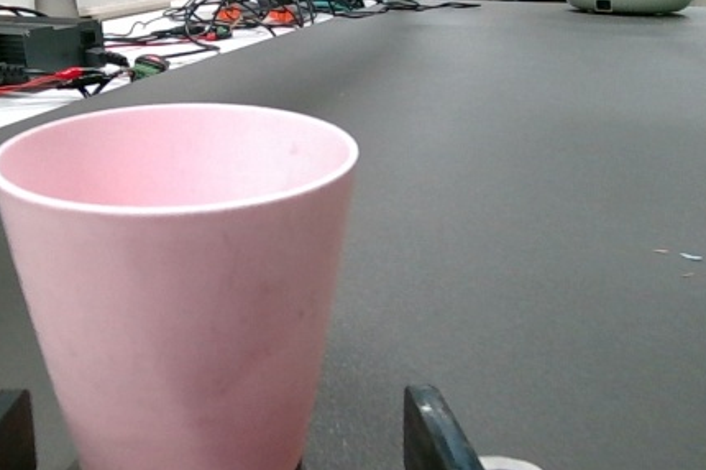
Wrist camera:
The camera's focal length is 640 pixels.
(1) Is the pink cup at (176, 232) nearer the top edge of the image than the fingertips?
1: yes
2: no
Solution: 1: yes
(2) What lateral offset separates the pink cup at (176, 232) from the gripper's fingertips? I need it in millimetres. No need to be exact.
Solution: 4 millimetres to the left
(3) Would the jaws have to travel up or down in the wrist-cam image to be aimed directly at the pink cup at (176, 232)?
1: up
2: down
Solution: 1: up
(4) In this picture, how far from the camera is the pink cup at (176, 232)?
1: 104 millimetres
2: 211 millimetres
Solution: 1: 104 millimetres
